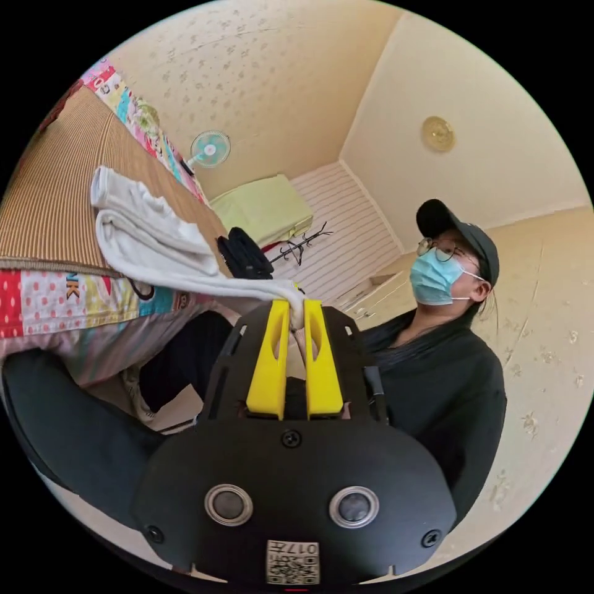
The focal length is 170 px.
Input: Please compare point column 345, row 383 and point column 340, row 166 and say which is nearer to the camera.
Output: point column 345, row 383
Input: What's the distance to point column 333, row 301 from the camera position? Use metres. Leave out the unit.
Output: 3.00
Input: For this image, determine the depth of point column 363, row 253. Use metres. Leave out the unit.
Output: 3.02
